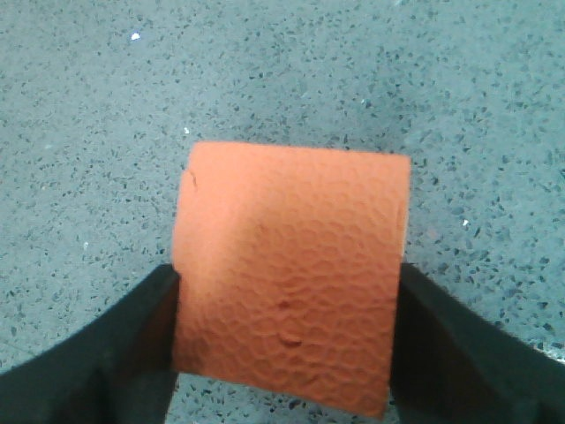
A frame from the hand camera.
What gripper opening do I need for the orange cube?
approximately 5.3 cm

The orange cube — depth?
approximately 10.0 cm

